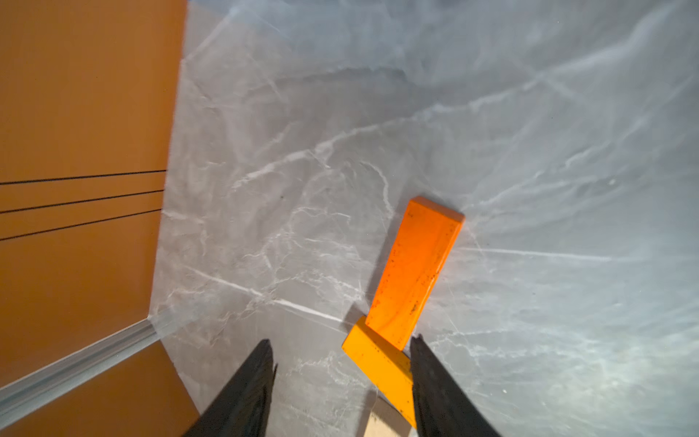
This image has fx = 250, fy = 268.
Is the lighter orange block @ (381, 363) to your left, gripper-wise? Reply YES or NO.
NO
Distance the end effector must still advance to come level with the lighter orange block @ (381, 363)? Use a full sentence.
In the gripper's forward direction, the gap from the tips to the lighter orange block @ (381, 363) measures 4.7 cm.
